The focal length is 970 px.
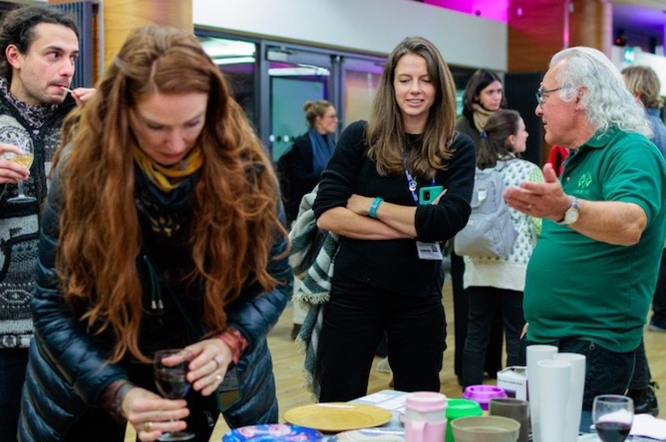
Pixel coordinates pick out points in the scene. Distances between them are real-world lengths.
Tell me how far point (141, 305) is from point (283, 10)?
6.44m

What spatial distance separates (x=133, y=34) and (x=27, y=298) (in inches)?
31.1

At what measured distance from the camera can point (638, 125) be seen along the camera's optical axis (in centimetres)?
244

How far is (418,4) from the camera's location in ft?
31.8

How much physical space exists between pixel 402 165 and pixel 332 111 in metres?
4.71

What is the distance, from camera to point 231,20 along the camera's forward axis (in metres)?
7.45

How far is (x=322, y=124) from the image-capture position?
7573mm

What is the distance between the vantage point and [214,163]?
1.84 m

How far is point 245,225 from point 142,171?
0.22m

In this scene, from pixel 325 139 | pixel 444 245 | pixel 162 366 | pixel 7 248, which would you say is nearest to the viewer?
pixel 162 366

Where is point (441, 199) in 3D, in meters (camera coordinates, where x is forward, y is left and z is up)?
(2.87, -0.32, 0.06)

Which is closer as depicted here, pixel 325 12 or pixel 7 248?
pixel 7 248

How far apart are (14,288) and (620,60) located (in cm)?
1170

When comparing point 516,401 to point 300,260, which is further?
point 300,260

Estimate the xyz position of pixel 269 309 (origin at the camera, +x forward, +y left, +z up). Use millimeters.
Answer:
(1954, 127, -177)

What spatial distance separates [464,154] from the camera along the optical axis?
9.69ft

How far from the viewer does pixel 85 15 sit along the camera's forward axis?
6088 mm

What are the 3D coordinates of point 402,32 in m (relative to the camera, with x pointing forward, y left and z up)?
(9.45, -0.68, 1.84)

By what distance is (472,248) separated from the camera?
4461 mm

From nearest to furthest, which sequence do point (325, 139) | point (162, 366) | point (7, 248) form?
1. point (162, 366)
2. point (7, 248)
3. point (325, 139)

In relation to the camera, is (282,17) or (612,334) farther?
(282,17)

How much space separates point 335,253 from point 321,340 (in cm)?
34

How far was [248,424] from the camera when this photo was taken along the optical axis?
78.4 inches
